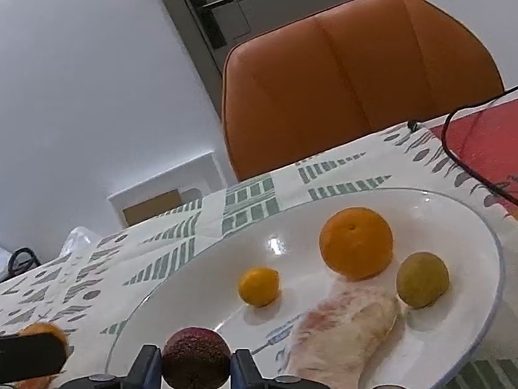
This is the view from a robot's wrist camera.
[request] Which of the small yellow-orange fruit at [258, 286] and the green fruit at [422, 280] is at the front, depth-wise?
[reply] the green fruit
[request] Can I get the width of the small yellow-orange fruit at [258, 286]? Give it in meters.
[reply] 0.026 meters
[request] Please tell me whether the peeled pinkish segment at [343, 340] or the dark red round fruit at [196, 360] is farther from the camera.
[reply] the peeled pinkish segment
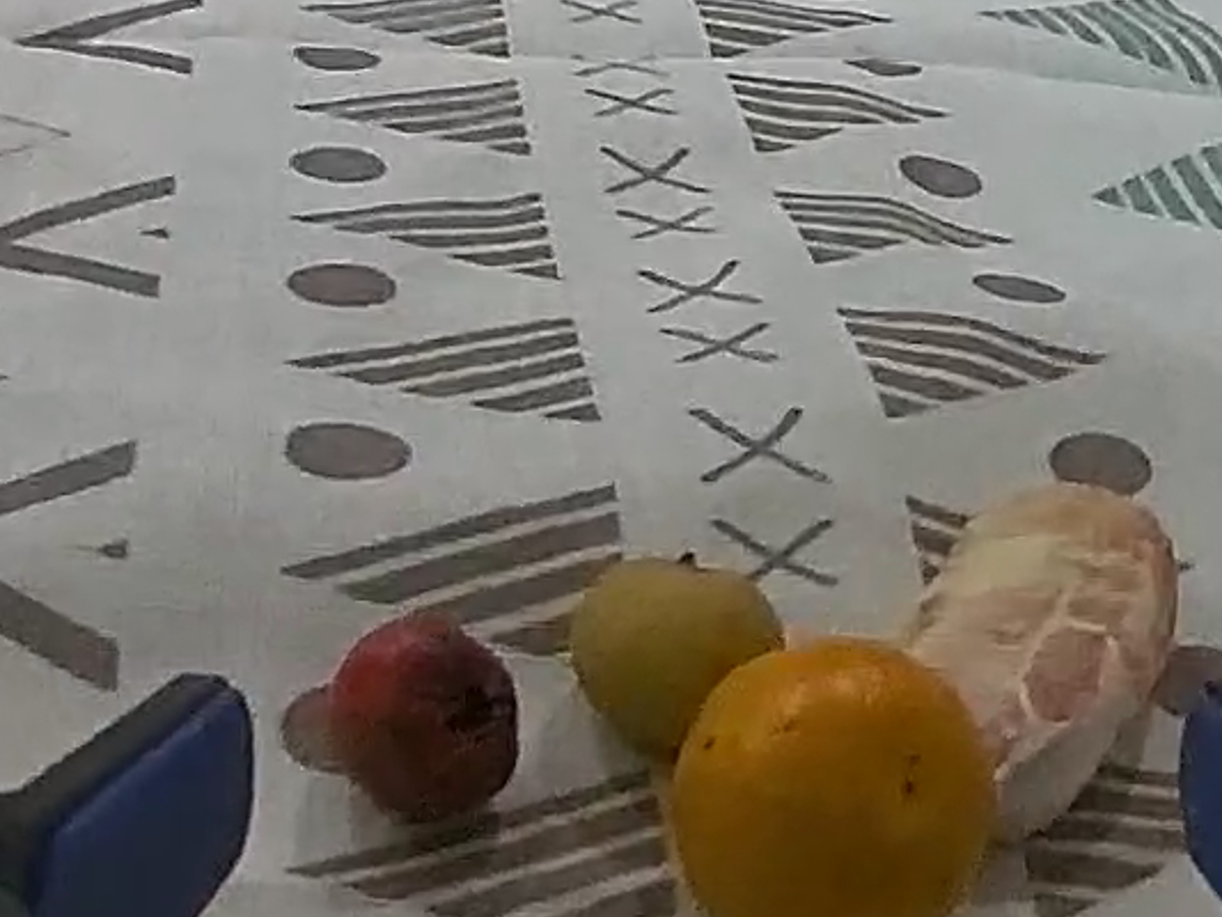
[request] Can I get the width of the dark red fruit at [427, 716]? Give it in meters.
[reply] 0.025 meters
